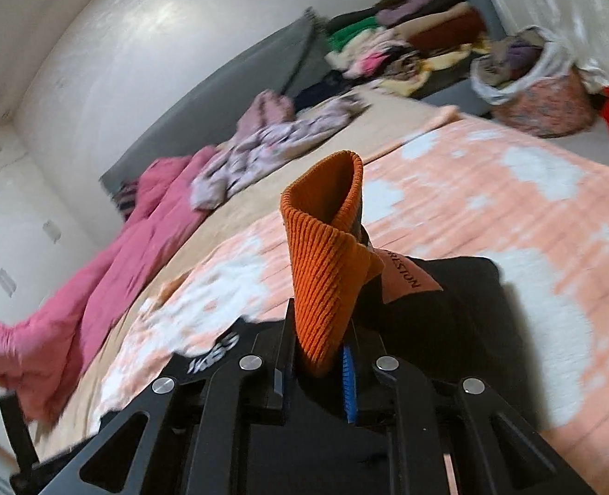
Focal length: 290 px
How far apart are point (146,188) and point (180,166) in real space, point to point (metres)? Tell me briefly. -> From point (146,188) to point (180,166) it is 0.30 meters.
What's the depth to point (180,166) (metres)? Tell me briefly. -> The image puts point (180,166) at a depth of 1.65 meters.
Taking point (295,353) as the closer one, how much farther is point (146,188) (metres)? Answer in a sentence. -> Measured from the camera, point (146,188) sits behind point (295,353) by 1.59 meters.
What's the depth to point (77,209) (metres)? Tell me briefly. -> The camera's distance to point (77,209) comes out to 2.25 meters.
